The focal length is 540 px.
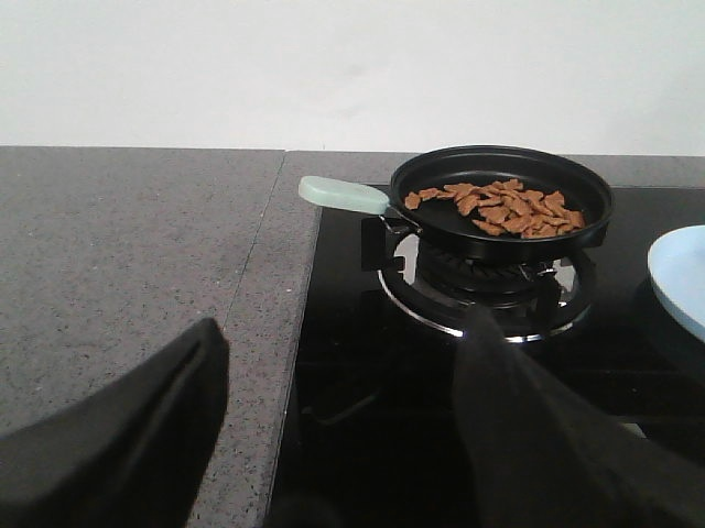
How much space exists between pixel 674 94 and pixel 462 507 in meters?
0.577

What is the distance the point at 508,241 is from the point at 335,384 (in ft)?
0.484

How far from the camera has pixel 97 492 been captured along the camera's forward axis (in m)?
0.069

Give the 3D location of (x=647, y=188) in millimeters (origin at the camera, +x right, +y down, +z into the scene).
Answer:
(325, -56, 602)

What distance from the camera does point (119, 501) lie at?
73 millimetres

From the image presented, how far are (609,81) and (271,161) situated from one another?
414mm

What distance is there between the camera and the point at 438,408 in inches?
13.54

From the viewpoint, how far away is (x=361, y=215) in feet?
1.818

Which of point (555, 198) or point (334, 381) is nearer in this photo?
point (334, 381)

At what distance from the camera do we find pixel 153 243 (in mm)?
514

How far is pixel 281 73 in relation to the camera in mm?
648

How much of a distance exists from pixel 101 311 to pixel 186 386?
1.248 feet

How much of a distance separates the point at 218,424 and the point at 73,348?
13.40 inches

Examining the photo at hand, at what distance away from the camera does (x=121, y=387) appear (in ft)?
0.279

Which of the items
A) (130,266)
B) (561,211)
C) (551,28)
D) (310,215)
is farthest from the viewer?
(551,28)

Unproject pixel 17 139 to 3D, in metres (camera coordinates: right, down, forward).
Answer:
(-0.436, -0.130, 0.706)

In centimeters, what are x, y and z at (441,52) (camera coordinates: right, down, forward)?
(10.2, -21.8, 63.0)

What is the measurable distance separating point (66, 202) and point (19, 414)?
29.4 cm

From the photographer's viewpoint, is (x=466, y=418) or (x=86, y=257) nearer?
(x=466, y=418)

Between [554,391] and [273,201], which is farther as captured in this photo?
[273,201]

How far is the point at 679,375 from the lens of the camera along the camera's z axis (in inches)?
14.47

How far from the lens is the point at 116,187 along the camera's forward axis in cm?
61.1

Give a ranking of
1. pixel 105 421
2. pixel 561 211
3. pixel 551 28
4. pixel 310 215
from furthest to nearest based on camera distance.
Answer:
pixel 551 28 > pixel 310 215 > pixel 561 211 > pixel 105 421
